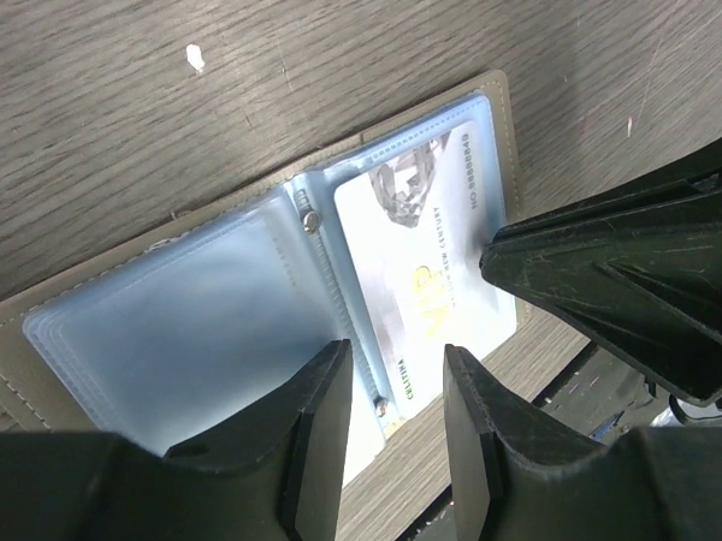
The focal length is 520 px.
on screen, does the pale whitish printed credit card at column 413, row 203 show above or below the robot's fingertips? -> Above.
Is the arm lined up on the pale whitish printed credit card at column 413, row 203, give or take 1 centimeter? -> No.
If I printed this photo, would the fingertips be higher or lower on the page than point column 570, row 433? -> Higher.
